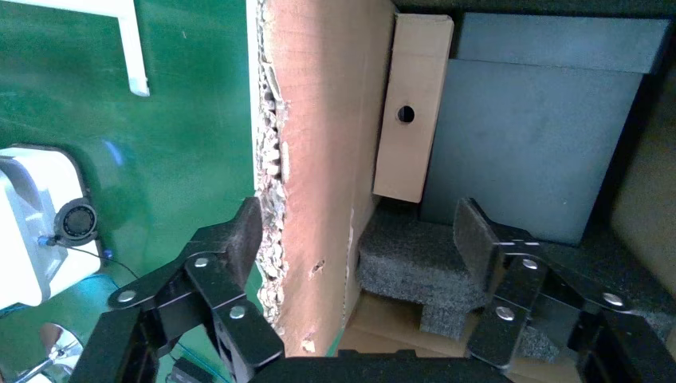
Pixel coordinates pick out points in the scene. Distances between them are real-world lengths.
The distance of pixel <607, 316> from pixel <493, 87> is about 27 cm.
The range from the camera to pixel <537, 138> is 33 cm.
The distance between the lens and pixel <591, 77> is 29 cm.
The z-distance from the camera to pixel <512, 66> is 31 cm.
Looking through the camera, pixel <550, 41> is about 29 cm away.
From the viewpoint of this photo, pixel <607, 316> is 9 cm away.
